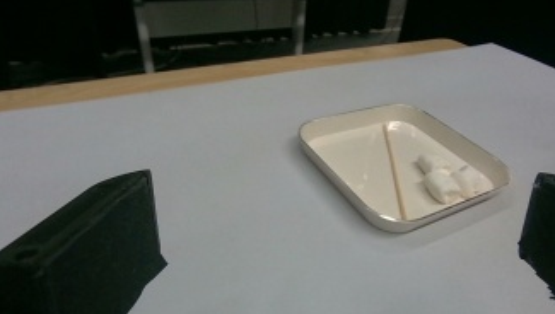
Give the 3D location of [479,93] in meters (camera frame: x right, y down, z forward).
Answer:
(0.270, -0.086, 0.480)

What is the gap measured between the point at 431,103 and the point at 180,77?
331mm

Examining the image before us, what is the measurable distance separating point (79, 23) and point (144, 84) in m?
1.37

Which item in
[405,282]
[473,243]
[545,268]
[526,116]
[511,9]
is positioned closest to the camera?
[545,268]

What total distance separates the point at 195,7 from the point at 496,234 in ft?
5.53

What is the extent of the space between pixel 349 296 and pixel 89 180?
0.22 meters

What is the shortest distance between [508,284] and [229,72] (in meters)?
0.43

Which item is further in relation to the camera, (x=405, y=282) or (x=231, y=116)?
(x=231, y=116)

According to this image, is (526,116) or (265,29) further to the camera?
(265,29)

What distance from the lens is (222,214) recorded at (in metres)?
0.28

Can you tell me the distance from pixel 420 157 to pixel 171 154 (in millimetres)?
226

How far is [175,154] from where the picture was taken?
0.34 metres

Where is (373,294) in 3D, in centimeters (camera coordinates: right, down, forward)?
(6.0, 8.6, 22.5)

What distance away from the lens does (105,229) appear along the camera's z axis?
0.237ft

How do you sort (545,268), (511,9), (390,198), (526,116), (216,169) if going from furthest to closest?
(511,9) > (526,116) > (216,169) > (390,198) > (545,268)

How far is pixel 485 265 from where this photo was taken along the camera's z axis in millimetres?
246

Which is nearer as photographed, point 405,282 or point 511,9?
point 405,282

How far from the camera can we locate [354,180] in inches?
12.44

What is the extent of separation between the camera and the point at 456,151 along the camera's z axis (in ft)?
1.15

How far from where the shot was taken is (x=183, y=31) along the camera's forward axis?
174.1cm

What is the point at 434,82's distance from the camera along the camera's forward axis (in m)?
0.50

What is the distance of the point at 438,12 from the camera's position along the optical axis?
4.453ft

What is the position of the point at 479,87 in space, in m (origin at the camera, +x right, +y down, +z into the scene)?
(0.277, -0.095, 0.494)
